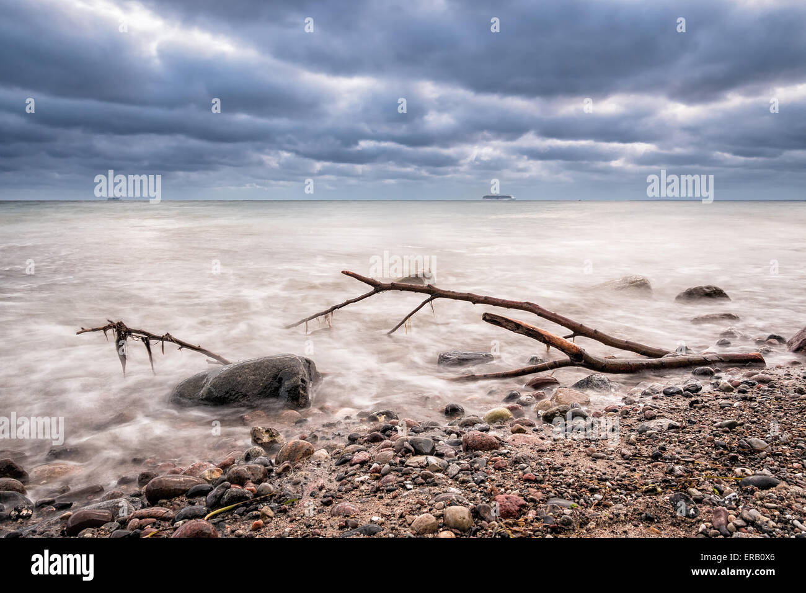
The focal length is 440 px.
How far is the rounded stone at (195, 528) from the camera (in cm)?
208.6
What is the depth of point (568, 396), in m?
3.807
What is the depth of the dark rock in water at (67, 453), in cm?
344.1
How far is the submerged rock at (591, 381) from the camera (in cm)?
416.0
